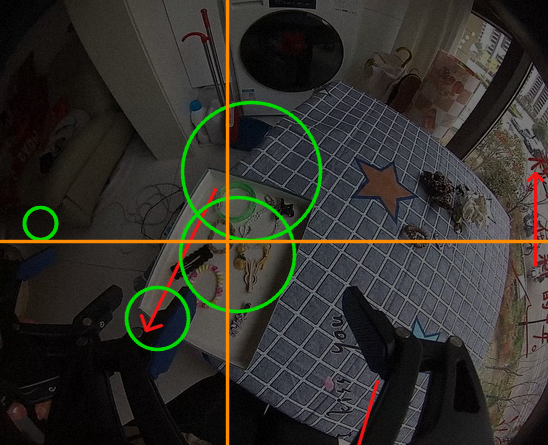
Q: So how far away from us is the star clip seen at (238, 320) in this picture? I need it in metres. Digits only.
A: 0.310
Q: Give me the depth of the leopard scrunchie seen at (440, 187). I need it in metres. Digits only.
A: 0.342
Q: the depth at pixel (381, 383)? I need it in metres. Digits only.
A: 0.264
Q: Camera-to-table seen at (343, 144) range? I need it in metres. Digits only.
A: 0.419
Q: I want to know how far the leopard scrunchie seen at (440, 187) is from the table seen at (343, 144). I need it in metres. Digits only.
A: 0.248
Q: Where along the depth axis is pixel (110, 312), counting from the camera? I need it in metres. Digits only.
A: 0.112
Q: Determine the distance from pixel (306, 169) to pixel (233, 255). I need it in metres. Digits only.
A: 0.222
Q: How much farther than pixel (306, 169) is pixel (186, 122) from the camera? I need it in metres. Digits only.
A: 0.545
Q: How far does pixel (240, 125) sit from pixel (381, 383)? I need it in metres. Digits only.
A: 1.251
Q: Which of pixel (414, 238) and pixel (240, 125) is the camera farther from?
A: pixel (240, 125)
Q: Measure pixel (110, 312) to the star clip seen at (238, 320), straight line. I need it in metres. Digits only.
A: 0.224
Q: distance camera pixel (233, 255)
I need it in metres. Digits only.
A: 0.350
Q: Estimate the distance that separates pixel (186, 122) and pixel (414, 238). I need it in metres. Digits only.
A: 1.120
